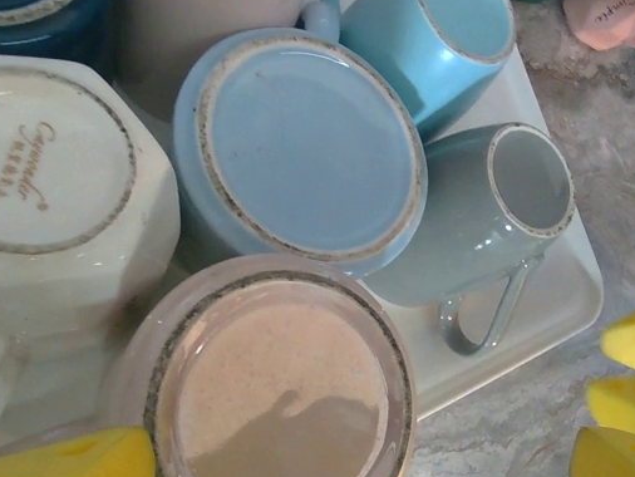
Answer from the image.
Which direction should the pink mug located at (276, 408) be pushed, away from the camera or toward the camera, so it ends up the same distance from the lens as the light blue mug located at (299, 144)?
away from the camera
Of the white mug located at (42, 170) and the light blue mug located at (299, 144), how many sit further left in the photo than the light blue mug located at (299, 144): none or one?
one
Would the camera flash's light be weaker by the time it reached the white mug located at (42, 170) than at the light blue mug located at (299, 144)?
no
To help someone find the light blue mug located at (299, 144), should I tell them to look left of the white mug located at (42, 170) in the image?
no
